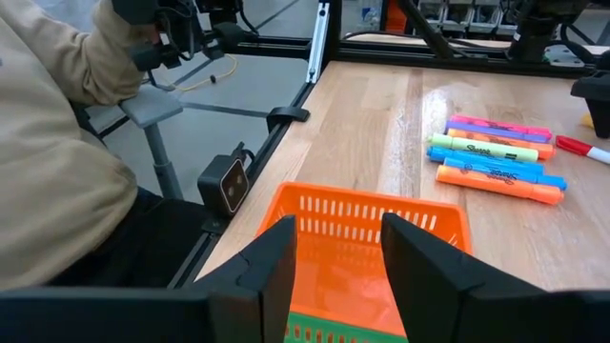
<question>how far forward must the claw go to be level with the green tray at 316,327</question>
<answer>4.5 cm</answer>
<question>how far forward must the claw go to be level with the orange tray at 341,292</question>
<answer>10.6 cm</answer>
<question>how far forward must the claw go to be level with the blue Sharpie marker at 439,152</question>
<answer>25.4 cm</answer>
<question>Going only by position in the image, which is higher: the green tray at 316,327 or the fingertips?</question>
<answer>the fingertips</answer>
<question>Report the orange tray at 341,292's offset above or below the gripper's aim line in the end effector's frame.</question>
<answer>down: 12.5 cm</answer>
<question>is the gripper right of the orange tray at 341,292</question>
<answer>no</answer>
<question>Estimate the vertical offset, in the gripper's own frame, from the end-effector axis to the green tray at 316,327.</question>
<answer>down: 9.7 cm</answer>
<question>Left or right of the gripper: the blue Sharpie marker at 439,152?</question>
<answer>right</answer>
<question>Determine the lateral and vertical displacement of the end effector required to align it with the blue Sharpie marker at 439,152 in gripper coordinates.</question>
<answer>right: 14.7 cm, down: 5.0 cm</answer>
